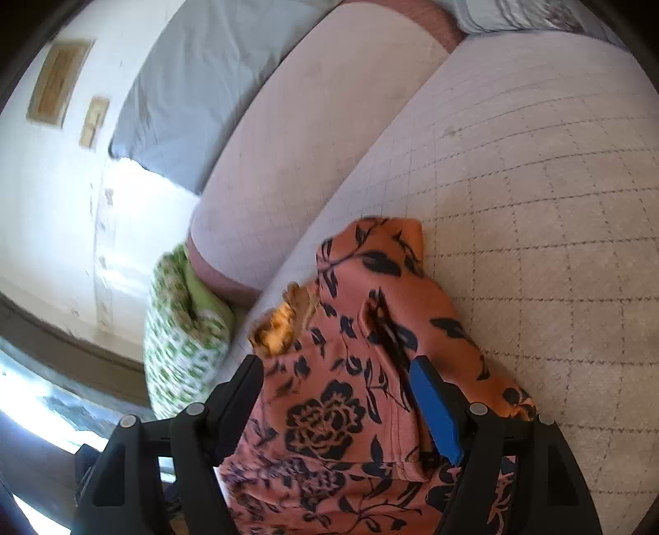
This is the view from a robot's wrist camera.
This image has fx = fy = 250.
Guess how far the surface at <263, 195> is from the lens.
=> Its depth is about 42.8 centimeters.
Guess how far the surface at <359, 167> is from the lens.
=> Its depth is about 36.4 centimeters.
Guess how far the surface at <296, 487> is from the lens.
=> Its depth is about 20.3 centimeters.
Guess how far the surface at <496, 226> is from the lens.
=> Its depth is about 14.5 centimeters.
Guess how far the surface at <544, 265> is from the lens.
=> Its depth is about 10.9 centimeters.
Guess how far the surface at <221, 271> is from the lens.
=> Its depth is about 51.5 centimeters.
